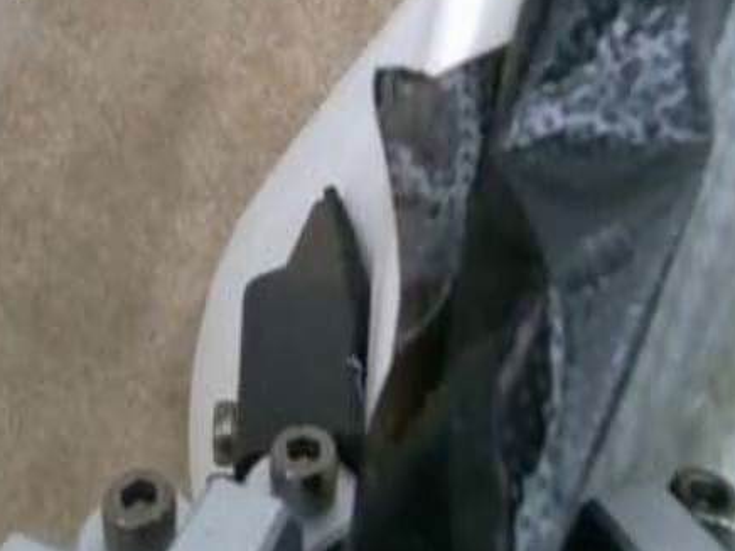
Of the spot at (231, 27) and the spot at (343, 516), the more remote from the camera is the spot at (231, 27).
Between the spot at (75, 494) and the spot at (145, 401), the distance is 2.5 inches.
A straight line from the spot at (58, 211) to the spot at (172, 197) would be 3.2 inches long.
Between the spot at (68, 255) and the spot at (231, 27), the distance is 7.9 inches.
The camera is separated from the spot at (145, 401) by 20.1 inches.
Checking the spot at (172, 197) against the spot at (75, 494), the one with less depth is the spot at (75, 494).
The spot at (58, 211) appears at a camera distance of 20.3 inches.
